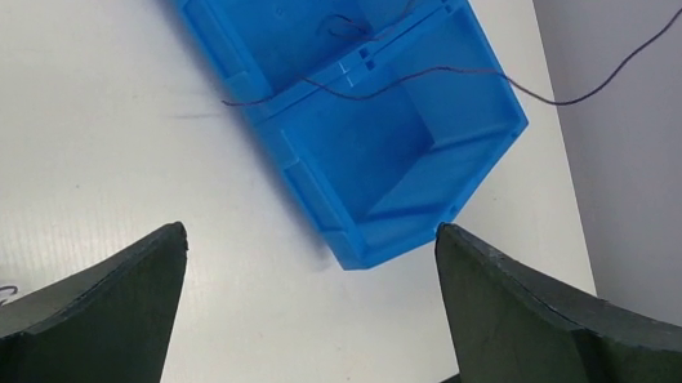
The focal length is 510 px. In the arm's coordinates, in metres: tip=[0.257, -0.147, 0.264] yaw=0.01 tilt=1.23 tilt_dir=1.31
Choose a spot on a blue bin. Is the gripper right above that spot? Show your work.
Blue bin: at (382, 168)
Going straight down, the gripper lands at: (87, 274)
Offset right in the picture ≈ 0.280 m
Offset up in the picture ≈ 0.120 m
Picture right, in the arm's axes = (cos(yaw), sin(yaw)) = (cos(0.01), sin(0.01)) = (1.000, 0.010)
Picture up, in the arm's axes = (-sin(yaw), cos(yaw)) = (-0.010, 1.000)
Move = offset right × picture right + offset up × picture up = 0.280 × (1.000, 0.010) + 0.120 × (-0.010, 1.000) = (0.279, 0.123) m
Target = tip + move = (0.257, -0.147) + (0.279, 0.123) = (0.536, -0.024) m
Distance to move = √(0.279² + 0.123²) = 0.305 m
Lined up (within 0.02 m)? 0.305 ≥ 0.02, so no
